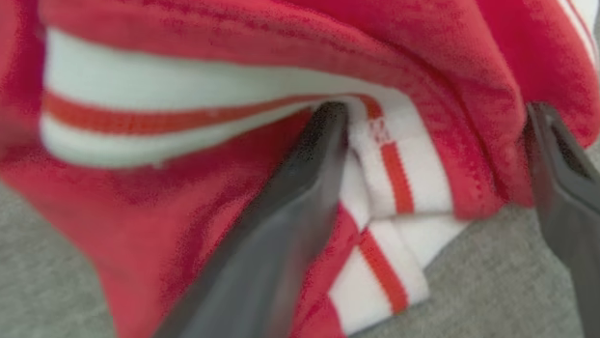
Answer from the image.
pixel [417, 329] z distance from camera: 8.6cm.
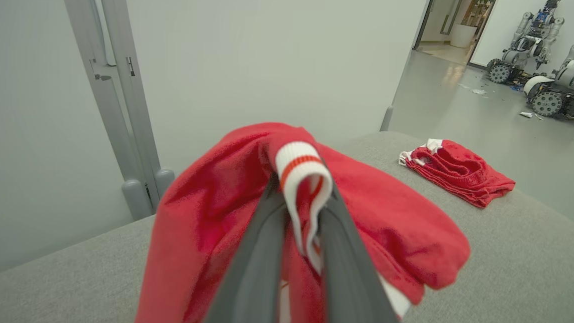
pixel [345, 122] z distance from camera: 94.2cm.
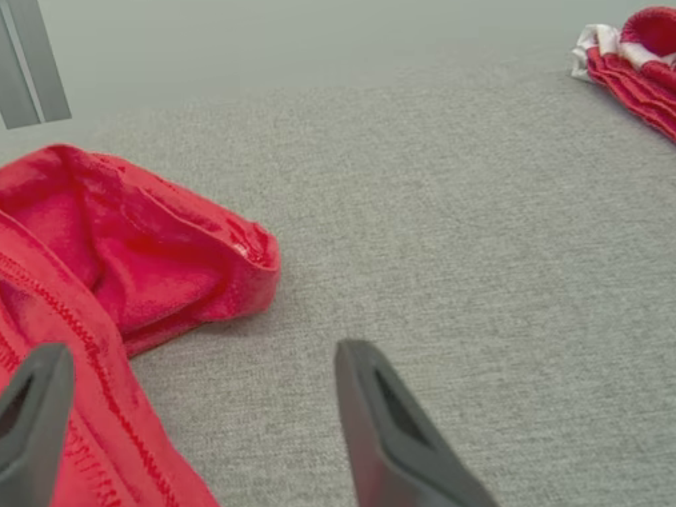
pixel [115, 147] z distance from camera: 35.2cm.
